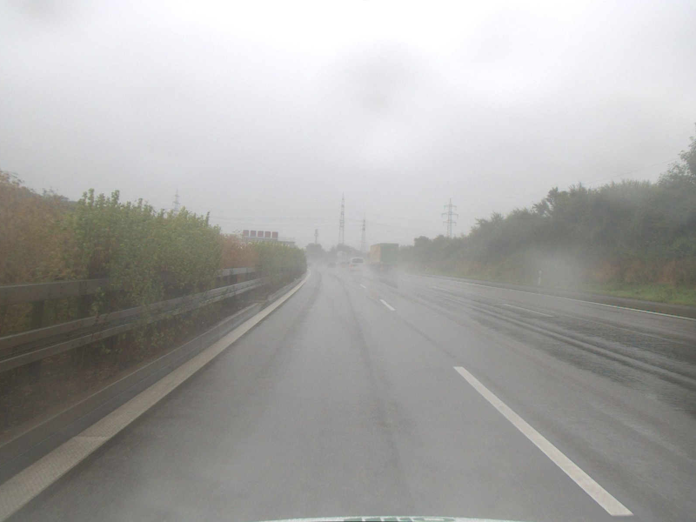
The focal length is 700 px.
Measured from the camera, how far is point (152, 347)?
10350 mm

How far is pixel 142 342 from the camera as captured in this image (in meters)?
9.85

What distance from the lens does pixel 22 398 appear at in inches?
281

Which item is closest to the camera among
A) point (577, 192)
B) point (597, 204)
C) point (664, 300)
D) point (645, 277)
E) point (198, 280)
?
point (198, 280)

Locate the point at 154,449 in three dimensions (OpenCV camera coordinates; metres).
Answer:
(-1.55, 1.44, 5.67)

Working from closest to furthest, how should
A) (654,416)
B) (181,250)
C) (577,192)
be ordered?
(654,416) < (181,250) < (577,192)

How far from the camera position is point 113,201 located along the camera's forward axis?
9.57 m

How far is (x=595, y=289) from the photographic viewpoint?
38029 mm

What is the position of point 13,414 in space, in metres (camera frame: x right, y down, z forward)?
(-2.93, 1.29, 6.23)

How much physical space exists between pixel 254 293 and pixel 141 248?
1755cm

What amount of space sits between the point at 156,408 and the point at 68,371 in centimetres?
216

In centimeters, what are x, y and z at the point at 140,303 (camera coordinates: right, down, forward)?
(-305, 60, 1037)

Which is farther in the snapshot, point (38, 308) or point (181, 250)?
point (181, 250)

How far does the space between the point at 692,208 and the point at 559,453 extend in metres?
38.2

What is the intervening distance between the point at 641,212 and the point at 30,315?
44.1 m

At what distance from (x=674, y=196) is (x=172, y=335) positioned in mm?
39361

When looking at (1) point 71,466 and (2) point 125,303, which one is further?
(2) point 125,303

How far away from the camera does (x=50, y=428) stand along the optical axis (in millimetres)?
5924

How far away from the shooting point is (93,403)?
693 centimetres

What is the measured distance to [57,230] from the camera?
957 cm

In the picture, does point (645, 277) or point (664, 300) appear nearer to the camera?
point (664, 300)

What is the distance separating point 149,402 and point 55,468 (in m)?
2.37

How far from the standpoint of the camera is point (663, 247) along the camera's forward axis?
4221cm
